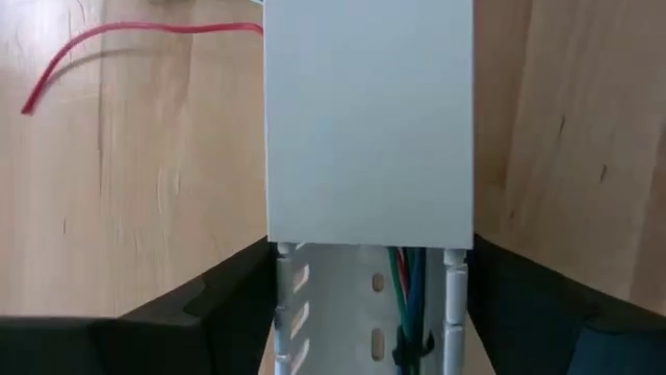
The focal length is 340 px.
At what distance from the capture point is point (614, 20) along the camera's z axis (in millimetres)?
105

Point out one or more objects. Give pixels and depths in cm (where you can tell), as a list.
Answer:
- white slotted channel (363,323)
- flat white cover (370,119): 8.2 cm

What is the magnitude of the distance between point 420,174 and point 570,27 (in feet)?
0.26

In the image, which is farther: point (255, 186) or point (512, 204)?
point (255, 186)

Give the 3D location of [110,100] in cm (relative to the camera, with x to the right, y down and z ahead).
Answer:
(-9.9, -4.0, 14.7)

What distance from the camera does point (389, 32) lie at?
0.262 feet

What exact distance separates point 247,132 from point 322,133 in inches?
2.43

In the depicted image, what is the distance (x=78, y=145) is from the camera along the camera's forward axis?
153 mm

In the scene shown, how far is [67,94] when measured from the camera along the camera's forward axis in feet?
0.50

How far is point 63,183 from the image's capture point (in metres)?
0.16

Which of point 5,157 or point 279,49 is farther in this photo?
point 5,157

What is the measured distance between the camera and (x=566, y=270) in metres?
0.11

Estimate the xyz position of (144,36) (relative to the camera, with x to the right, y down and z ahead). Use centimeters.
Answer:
(-8.1, -6.5, 14.2)

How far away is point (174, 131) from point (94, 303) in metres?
0.09

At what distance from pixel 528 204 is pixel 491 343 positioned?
5.2cm

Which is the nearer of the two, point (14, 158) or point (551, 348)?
point (551, 348)

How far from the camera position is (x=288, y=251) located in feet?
0.31

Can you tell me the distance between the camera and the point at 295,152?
3.32 inches
